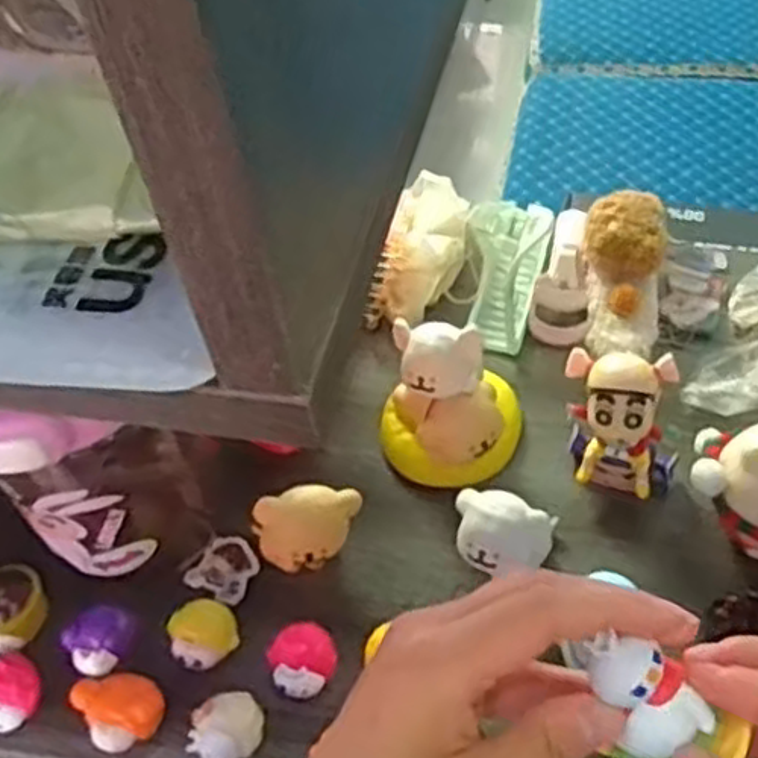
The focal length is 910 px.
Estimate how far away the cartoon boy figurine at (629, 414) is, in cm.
45.7
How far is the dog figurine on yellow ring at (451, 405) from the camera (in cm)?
47.2
